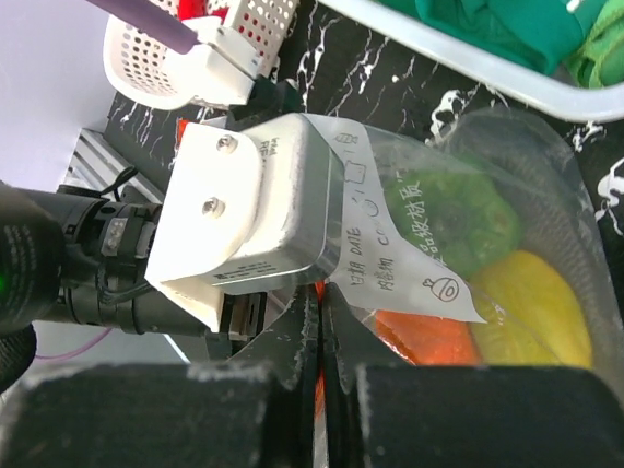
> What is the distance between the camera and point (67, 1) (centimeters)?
About 62.0 cm from the camera.
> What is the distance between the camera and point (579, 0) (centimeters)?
About 22.5 cm from the camera.
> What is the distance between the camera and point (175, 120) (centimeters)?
About 56.2 cm from the camera.
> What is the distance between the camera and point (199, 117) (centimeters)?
About 53.4 cm from the camera.
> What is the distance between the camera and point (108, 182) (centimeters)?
About 65.6 cm from the camera.
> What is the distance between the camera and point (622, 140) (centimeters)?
About 25.5 cm from the camera.
